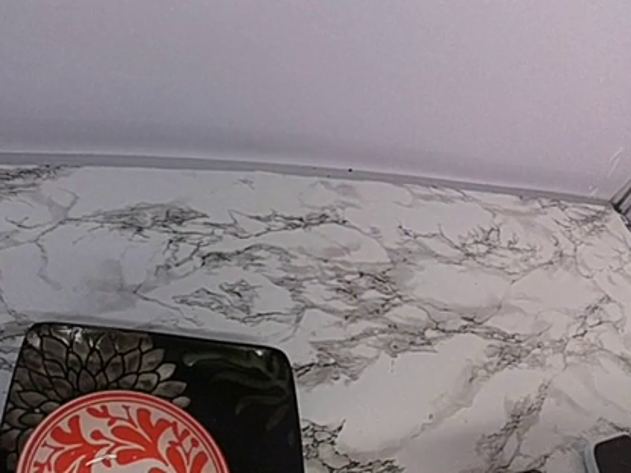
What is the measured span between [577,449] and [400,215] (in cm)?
30.6

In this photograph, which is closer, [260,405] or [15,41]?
[260,405]

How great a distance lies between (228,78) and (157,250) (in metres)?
0.184

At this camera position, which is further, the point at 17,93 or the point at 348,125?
the point at 348,125

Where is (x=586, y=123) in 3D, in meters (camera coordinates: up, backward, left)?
(0.160, -0.650, -0.385)

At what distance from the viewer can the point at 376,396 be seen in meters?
0.392

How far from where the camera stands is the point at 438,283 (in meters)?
0.503

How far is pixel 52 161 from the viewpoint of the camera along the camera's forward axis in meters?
0.452

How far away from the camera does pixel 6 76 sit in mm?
405

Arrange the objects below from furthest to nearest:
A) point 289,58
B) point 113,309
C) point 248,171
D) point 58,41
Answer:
point 248,171
point 289,58
point 58,41
point 113,309

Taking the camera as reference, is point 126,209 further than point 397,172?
No

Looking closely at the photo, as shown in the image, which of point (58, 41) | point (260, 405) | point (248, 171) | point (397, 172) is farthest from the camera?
point (397, 172)

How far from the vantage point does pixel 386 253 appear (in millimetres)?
509

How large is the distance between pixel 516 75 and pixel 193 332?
0.462 meters

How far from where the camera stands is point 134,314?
14.73 inches

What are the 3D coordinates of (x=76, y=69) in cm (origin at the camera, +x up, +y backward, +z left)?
(15.8, -42.6, 22.0)

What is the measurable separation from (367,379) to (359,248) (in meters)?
0.143

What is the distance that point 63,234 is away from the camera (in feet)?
1.315

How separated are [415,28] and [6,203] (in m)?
0.429

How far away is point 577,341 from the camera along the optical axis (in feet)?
1.675

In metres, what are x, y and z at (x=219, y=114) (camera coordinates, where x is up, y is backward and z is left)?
(0.125, -0.510, 0.097)

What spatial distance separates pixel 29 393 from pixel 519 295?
18.77 inches

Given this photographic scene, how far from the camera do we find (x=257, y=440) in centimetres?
32.3
